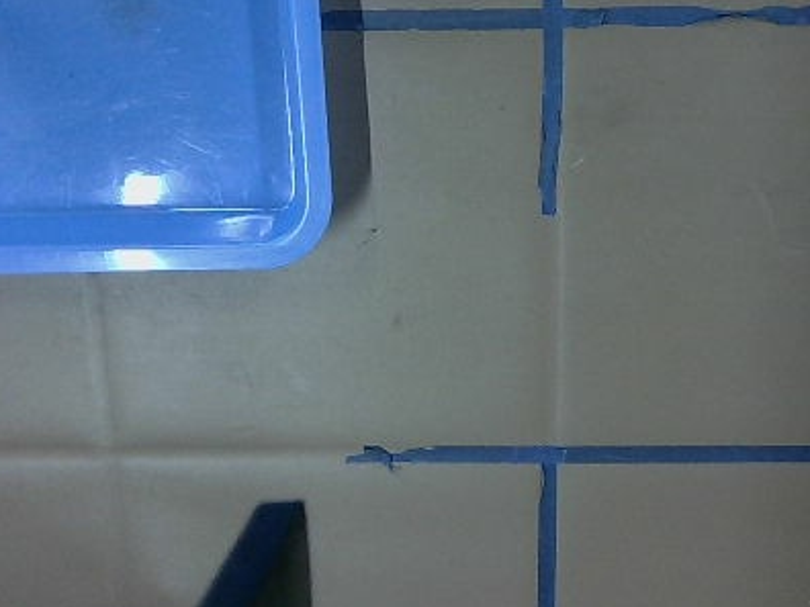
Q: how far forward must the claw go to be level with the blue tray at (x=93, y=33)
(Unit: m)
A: approximately 0.327 m
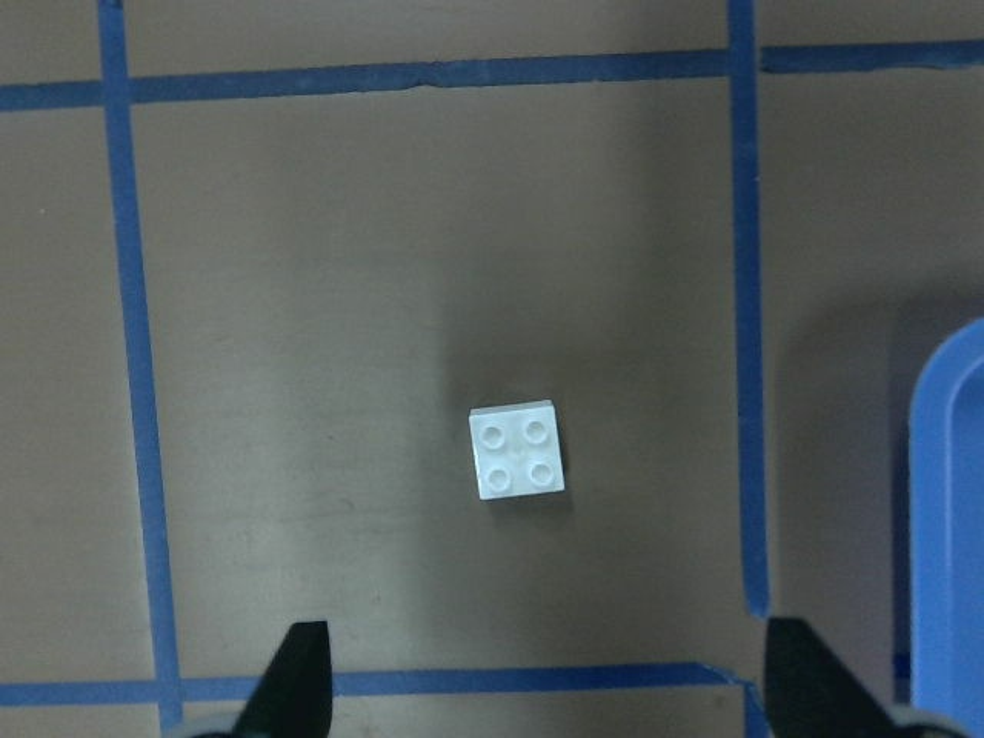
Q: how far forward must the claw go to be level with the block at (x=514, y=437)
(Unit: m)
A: approximately 0.106 m
